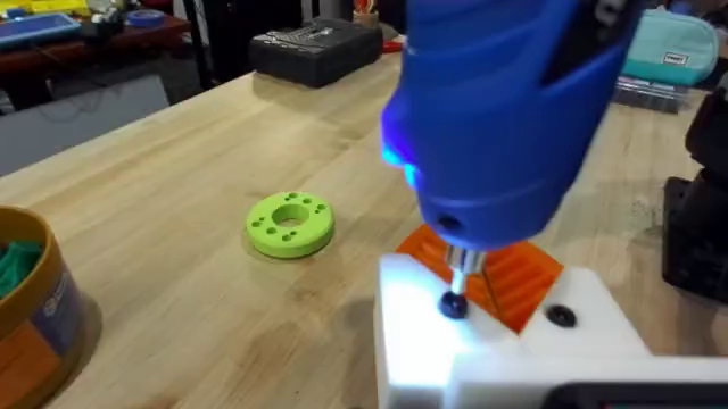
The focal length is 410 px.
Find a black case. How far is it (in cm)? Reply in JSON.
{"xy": [313, 48], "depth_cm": 72.6}
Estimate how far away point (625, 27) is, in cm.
9.5
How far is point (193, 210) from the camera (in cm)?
45.8
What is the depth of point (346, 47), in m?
0.761
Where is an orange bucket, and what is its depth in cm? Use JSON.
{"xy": [29, 318], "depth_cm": 25.0}
